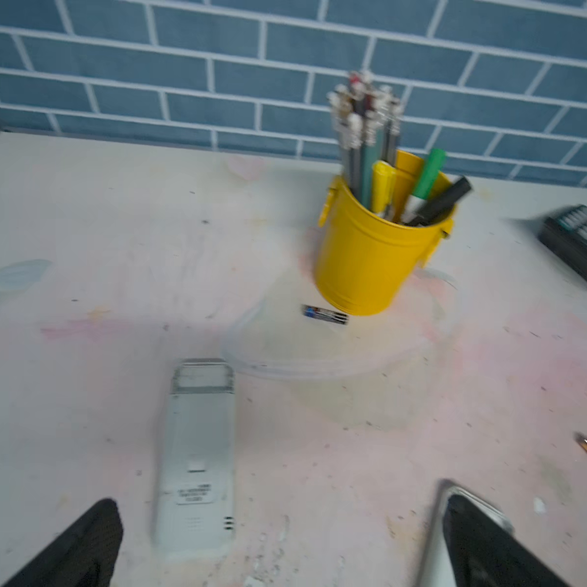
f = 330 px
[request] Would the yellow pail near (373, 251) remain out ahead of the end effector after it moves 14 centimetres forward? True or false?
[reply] true
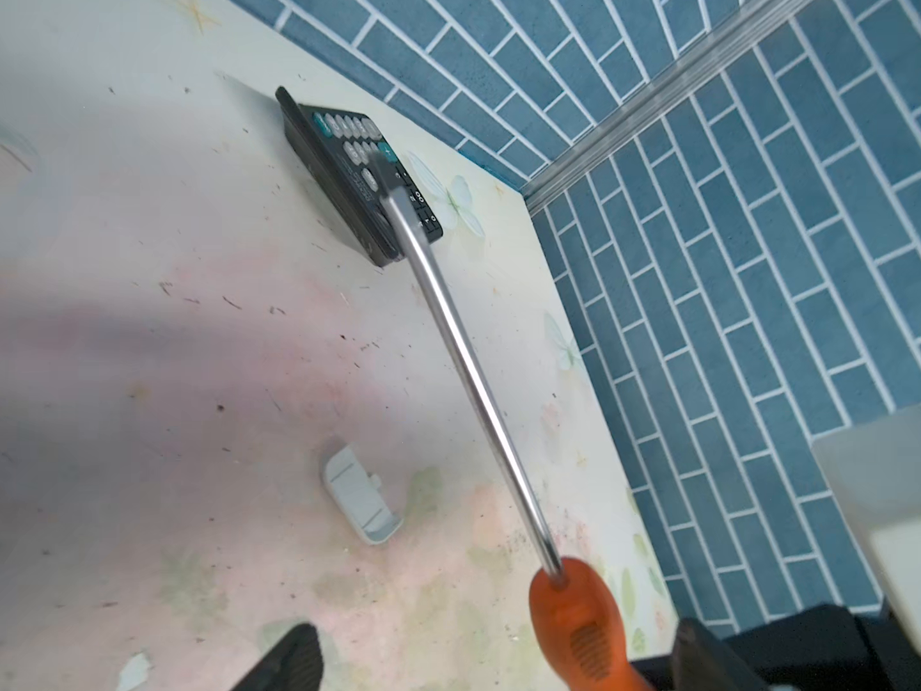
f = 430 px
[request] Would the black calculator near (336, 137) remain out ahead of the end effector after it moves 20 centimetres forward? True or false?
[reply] true
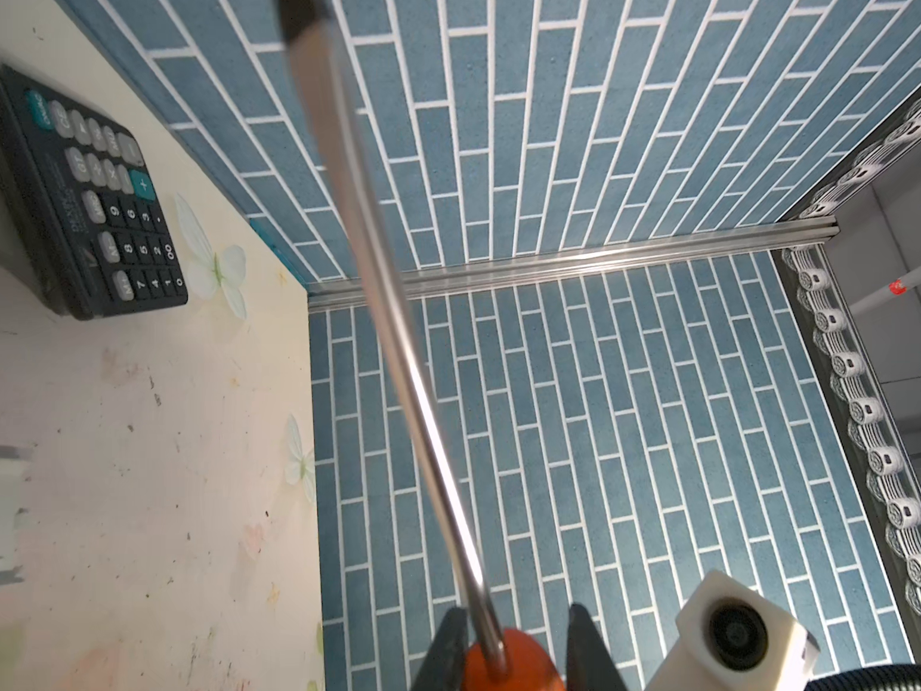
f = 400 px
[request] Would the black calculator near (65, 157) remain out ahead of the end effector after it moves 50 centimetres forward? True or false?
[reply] false
